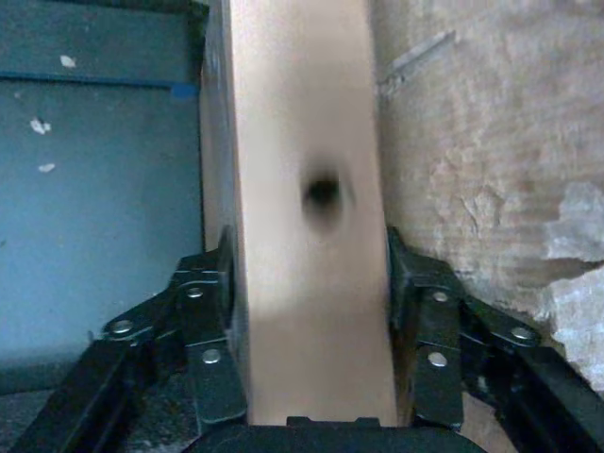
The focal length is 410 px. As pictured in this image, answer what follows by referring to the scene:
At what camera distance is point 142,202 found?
0.868 ft

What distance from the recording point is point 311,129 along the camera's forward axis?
0.406 ft

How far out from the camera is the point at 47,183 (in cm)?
24.5

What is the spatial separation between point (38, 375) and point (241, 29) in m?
0.24

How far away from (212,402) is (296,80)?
9.1 cm

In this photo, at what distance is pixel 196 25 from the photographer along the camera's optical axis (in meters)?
0.26

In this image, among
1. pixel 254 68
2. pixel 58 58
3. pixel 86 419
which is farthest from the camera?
pixel 58 58

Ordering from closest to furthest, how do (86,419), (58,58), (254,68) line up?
(86,419)
(254,68)
(58,58)

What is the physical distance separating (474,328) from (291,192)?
62mm

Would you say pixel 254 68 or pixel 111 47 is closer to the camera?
pixel 254 68

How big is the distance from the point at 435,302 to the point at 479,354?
0.02 metres

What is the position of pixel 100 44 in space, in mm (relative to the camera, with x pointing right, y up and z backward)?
(-121, 109, -242)

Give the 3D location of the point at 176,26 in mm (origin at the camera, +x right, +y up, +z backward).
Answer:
(-80, 126, -257)

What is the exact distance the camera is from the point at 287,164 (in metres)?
0.12

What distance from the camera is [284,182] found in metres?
0.12

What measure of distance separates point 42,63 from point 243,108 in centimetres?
18.3

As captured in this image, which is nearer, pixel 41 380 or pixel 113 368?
pixel 113 368

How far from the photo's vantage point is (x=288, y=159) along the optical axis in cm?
12.1

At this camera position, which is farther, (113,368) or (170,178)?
(170,178)

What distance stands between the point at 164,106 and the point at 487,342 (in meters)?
0.24

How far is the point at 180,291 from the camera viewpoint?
116 millimetres

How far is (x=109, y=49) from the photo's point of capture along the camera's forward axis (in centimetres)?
24.4

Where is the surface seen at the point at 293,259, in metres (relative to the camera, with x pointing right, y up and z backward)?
(-0.002, -0.009, -0.120)
